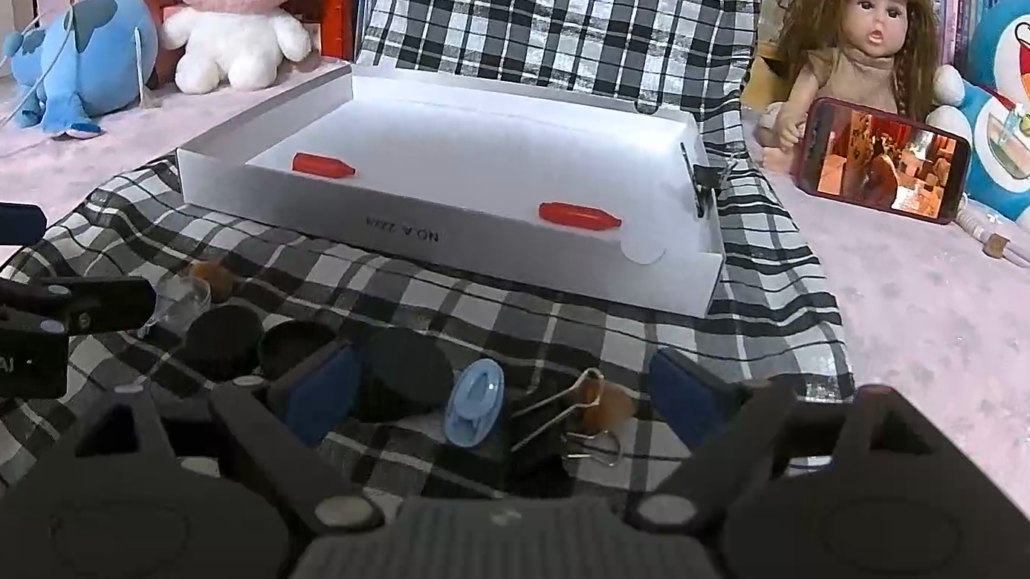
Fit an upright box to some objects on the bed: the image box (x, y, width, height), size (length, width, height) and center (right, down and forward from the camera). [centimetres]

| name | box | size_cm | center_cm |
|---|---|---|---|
| black round object | [354, 328, 101, 94] | [3.2, 3.1, 1.6] | [-3.9, 3.3, 19.5] |

